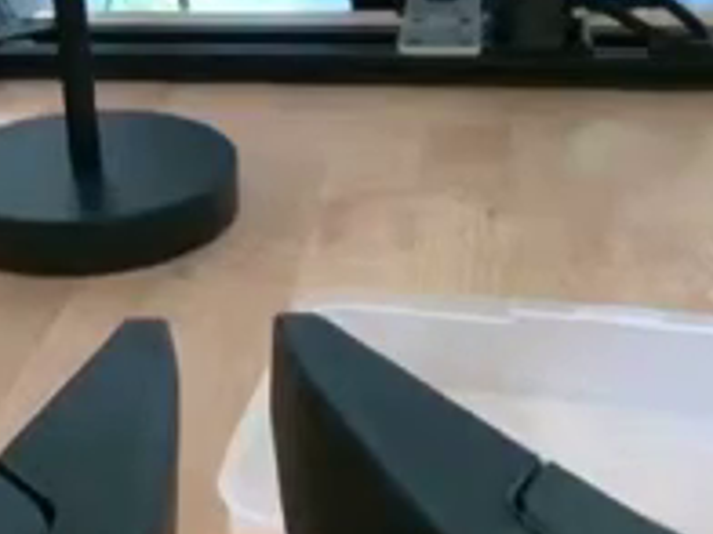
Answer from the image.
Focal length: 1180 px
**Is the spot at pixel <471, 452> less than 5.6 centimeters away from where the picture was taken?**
no

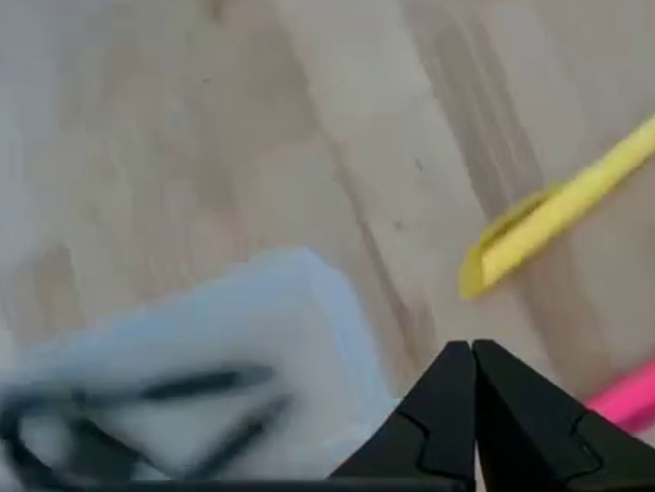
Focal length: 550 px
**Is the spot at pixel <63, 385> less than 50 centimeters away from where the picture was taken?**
yes

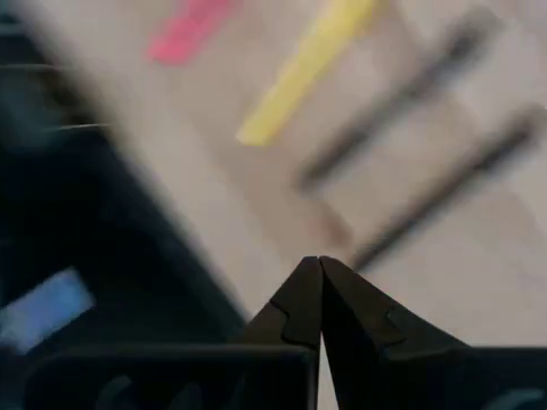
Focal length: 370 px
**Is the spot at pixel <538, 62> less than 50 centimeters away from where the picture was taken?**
yes

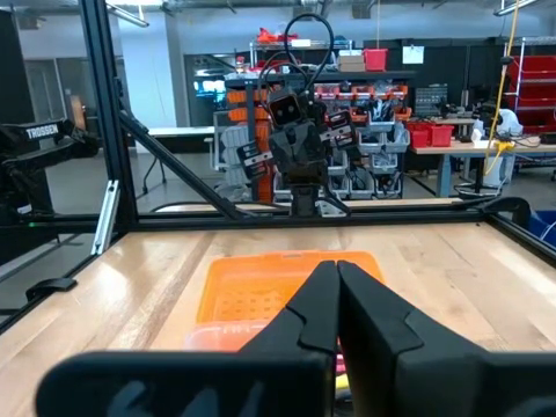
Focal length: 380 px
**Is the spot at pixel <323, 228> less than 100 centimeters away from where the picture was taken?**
yes

